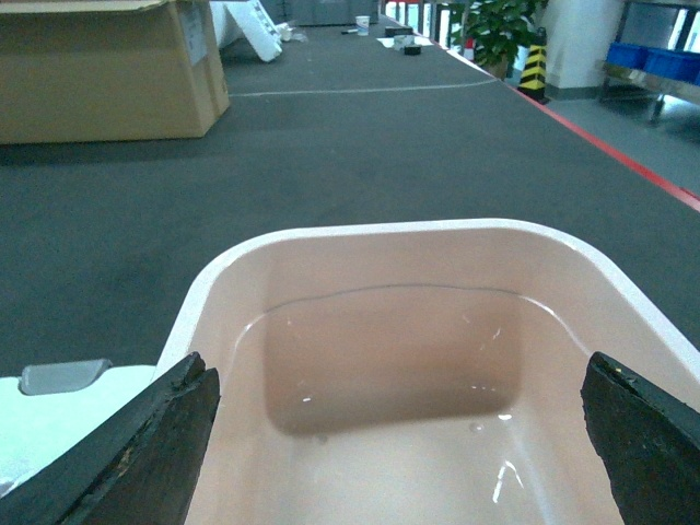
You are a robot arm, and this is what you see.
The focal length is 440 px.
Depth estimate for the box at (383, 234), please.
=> 26.9 centimetres
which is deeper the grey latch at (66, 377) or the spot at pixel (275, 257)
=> The grey latch at (66, 377)
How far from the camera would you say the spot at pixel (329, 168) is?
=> 75.7 centimetres
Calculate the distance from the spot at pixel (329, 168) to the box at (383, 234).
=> 51.6 centimetres
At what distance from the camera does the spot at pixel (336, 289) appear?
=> 28.5 centimetres
